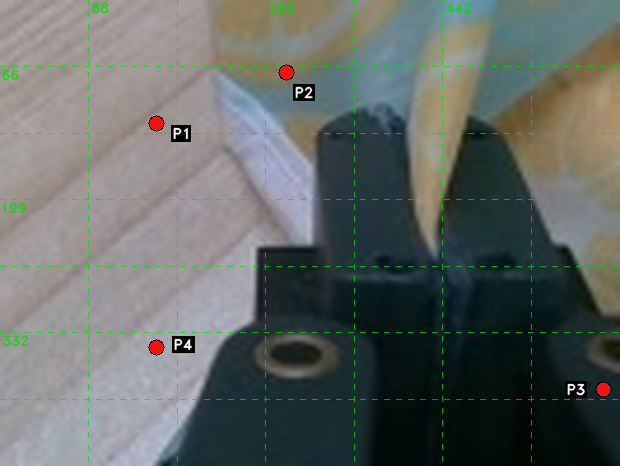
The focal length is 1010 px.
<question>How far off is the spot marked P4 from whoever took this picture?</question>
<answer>12.2 centimetres</answer>
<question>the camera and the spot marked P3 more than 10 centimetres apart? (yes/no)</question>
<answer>no</answer>
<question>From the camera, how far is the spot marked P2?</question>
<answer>11.7 centimetres</answer>
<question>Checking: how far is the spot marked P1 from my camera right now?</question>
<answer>13.2 centimetres</answer>
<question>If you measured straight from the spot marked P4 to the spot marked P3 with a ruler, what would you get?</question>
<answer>6.5 centimetres</answer>
